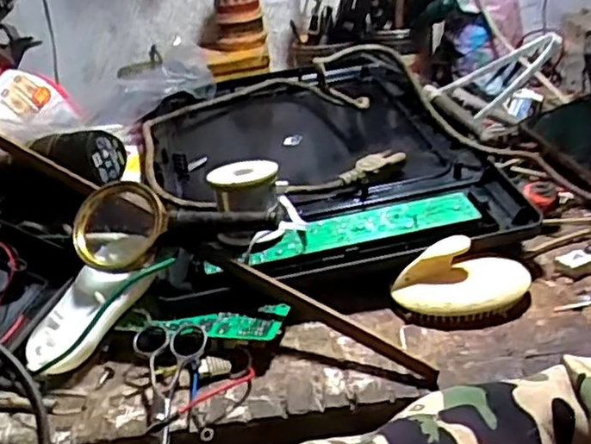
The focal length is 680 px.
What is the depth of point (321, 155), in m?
0.58
